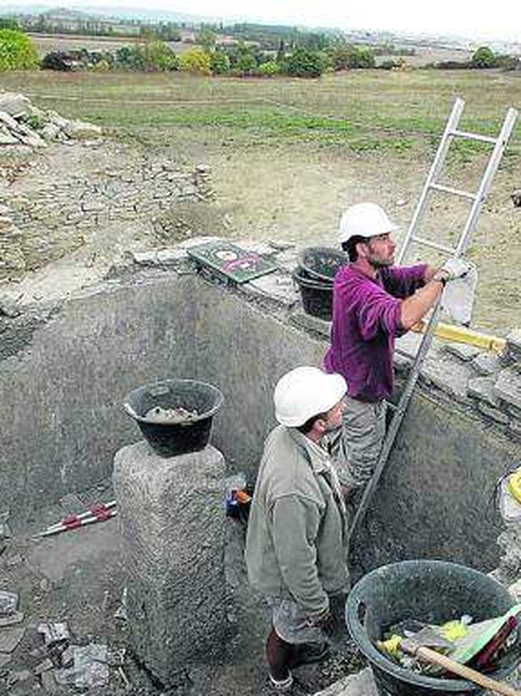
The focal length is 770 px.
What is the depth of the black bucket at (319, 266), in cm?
602.7
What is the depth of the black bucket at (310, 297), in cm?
565.2
